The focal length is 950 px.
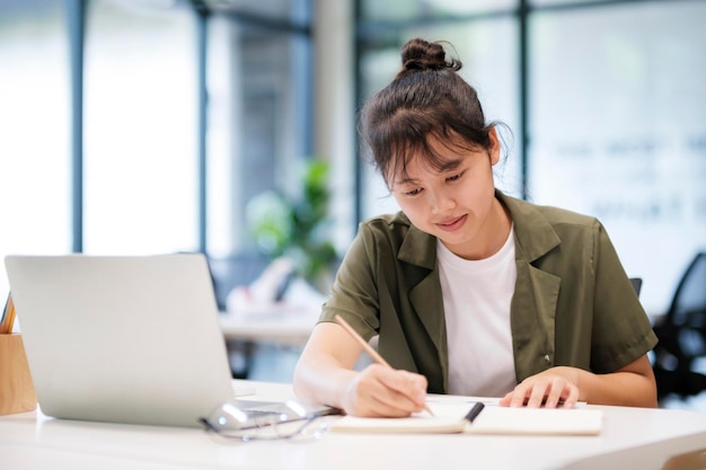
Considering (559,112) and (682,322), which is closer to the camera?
(682,322)

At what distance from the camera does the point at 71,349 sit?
1.30m

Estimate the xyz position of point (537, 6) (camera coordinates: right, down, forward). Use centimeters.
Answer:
(139, -173, 718)

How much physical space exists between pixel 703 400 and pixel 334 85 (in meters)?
3.94

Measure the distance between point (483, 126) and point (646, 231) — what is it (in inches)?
211

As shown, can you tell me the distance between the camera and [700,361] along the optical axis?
4277 mm

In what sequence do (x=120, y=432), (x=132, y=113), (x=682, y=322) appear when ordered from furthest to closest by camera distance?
(x=132, y=113) > (x=682, y=322) > (x=120, y=432)

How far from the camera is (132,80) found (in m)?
6.38

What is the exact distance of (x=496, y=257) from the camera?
1.83 m

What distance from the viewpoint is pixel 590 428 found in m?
1.20

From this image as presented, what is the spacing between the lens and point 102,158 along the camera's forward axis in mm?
6145

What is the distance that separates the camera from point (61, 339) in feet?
4.29

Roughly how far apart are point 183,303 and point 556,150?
243 inches

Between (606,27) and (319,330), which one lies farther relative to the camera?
(606,27)

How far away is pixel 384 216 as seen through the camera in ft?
6.32

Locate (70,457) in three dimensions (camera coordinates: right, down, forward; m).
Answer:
(-0.34, 0.26, 1.13)

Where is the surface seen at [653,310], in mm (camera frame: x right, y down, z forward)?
(1419, 357, 4492)

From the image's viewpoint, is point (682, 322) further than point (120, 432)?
Yes

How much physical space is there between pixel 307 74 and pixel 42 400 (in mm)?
6848

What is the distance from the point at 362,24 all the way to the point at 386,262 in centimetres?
628

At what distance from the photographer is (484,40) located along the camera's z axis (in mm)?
7352

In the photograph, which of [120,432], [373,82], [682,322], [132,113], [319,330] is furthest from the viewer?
[373,82]

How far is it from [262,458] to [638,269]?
19.8 ft
